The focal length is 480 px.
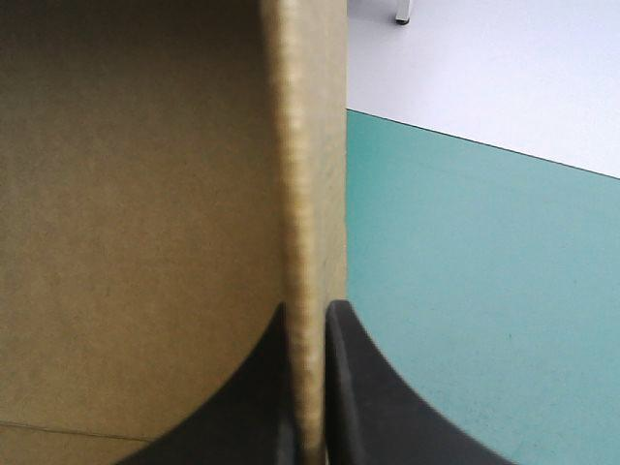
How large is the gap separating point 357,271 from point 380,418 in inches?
16.25

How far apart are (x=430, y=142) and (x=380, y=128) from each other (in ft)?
0.205

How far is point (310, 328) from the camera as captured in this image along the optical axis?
0.274 ft

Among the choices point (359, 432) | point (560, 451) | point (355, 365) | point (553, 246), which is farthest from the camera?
point (553, 246)

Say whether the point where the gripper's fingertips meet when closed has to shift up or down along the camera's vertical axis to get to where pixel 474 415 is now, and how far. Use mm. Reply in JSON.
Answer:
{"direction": "down", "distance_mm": 139}

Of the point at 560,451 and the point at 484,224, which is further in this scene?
the point at 484,224

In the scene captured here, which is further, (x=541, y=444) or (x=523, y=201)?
(x=523, y=201)

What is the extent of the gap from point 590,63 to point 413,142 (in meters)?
0.254

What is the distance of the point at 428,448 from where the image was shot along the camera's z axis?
0.063 meters

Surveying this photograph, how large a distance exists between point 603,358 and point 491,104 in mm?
306

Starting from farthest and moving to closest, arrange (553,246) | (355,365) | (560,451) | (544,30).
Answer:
1. (544,30)
2. (553,246)
3. (560,451)
4. (355,365)

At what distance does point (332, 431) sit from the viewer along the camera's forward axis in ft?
0.284

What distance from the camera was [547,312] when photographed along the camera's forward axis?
44.8 centimetres

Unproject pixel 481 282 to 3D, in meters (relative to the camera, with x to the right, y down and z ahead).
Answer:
(0.168, 0.070, 0.467)

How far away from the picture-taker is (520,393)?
1.348ft

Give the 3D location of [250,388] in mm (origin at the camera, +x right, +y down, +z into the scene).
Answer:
(-10, 29, 79)

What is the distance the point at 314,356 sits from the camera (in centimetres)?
8.5

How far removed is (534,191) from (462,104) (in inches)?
5.48

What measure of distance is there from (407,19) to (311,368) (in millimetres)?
672

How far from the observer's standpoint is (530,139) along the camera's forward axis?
0.553 meters

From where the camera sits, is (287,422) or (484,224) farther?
(484,224)

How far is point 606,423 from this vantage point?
0.394 metres

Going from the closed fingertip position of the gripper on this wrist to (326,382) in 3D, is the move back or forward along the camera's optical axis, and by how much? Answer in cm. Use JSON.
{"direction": "back", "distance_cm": 2.8}

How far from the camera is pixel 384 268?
481mm

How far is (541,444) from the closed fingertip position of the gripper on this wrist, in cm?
36.1

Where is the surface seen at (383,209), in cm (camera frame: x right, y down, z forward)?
(8.1, 0.0, 51.9)

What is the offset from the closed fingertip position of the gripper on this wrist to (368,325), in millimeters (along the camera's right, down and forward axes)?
(55, 77, 328)
